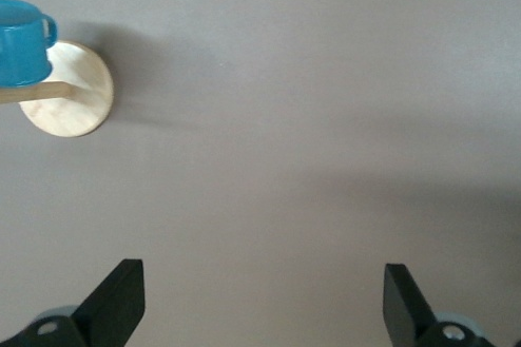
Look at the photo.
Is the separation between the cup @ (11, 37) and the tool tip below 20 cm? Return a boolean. False
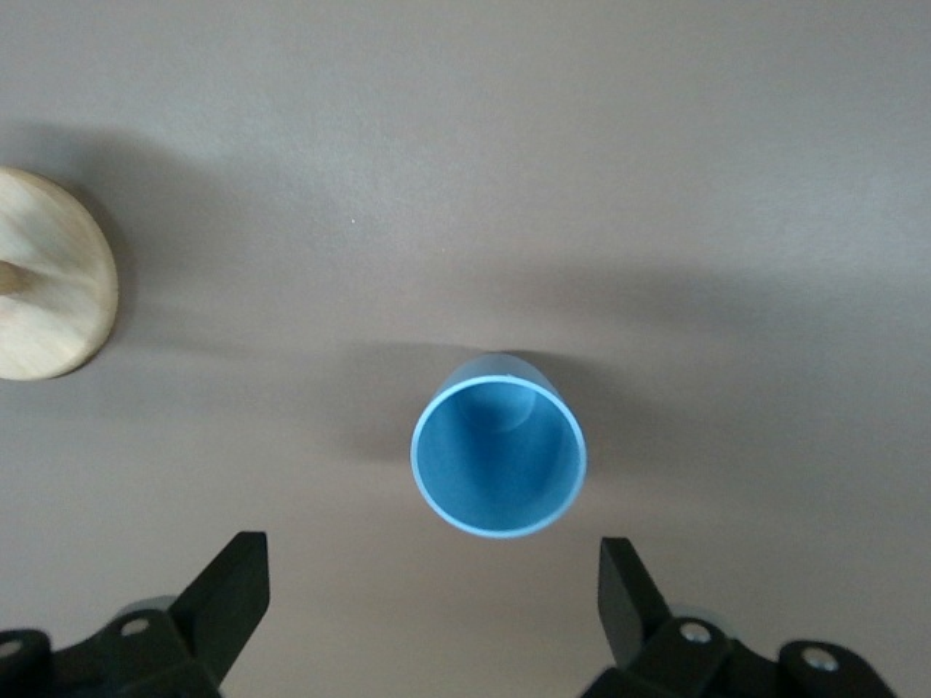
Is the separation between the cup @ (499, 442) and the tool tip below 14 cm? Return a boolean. False
